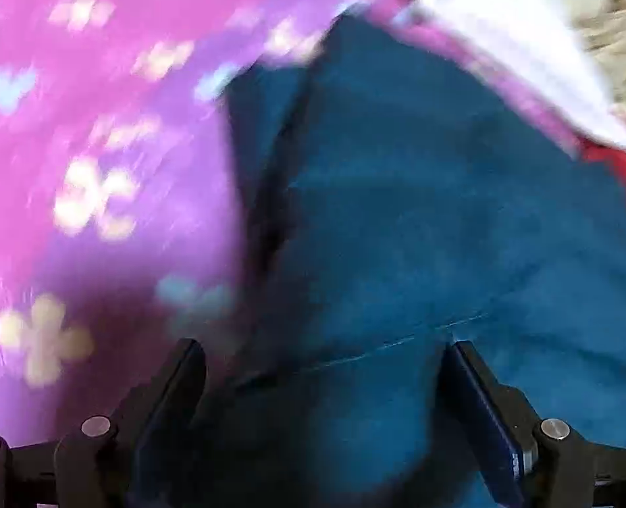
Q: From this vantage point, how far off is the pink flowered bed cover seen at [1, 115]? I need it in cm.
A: 16.6 centimeters.
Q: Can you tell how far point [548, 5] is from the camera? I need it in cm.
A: 48.6 centimeters.
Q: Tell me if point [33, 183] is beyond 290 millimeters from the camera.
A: No.
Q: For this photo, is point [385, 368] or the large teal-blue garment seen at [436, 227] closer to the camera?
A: Point [385, 368].
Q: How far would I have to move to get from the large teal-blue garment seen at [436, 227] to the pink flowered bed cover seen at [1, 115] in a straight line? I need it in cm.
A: 22.7 centimeters.
